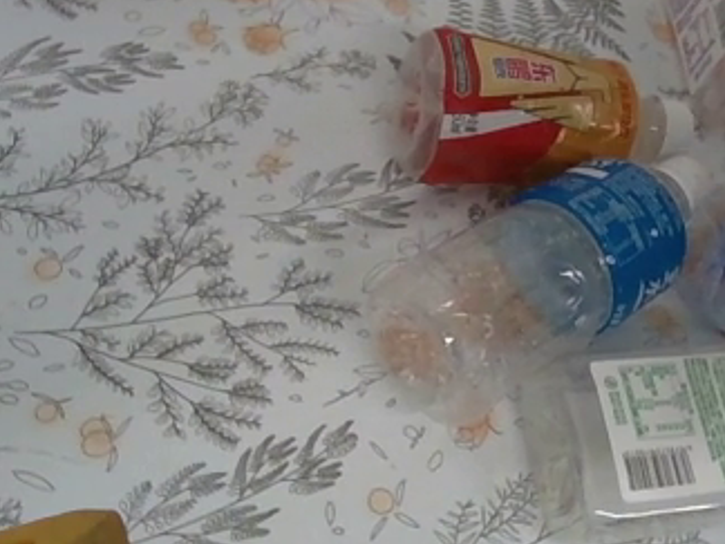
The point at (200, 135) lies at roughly 0.381 m from the camera.
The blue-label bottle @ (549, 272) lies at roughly 0.312 m from the camera.
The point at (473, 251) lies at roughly 0.313 m from the camera.
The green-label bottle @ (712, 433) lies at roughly 0.319 m from the camera.
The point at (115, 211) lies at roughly 0.357 m from the camera.
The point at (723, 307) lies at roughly 0.344 m from the camera.
